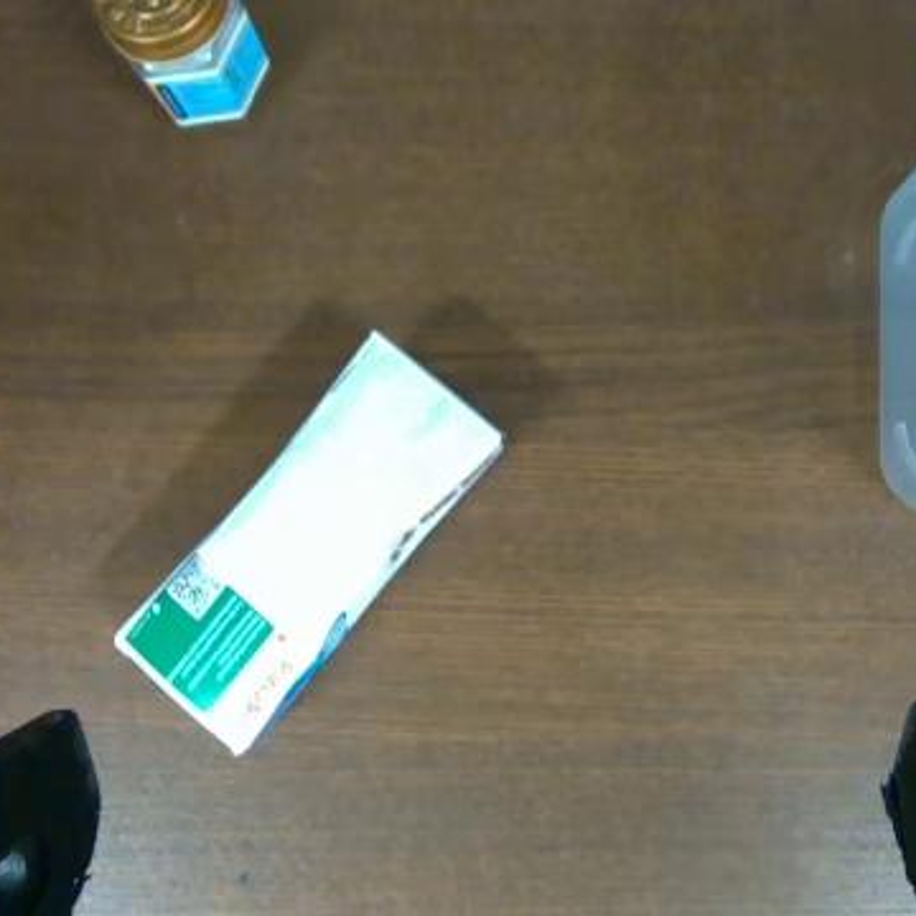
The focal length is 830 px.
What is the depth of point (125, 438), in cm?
27.6
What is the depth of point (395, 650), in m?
0.27
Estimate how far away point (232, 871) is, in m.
0.26
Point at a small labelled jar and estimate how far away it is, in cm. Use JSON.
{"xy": [184, 39], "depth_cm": 24.8}
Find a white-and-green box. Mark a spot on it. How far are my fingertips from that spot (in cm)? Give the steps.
Where the fingertips would meet: pixel (491, 752), depth: about 9.5 cm
White-and-green box: pixel (248, 619), depth: about 23.3 cm
Ahead = object depth - fingertip depth = 23.3 - 9.5 = 13.8 cm
Right of the fingertips: about -7.0 cm
Down from the fingertips: about 1.1 cm
Straight-line distance = sqrt(ahead^2 + right^2 + down^2) = sqrt(13.8^2 + (-7.0)^2 + 1.1^2) = 15.5 cm
